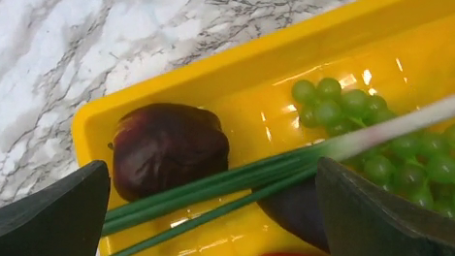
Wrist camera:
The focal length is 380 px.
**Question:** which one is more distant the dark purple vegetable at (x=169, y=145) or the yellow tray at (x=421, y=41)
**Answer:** The yellow tray.

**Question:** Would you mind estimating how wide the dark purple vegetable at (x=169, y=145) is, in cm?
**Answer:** 7.6 centimeters.

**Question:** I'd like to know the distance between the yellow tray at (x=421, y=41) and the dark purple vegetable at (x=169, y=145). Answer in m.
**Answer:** 0.205 meters.

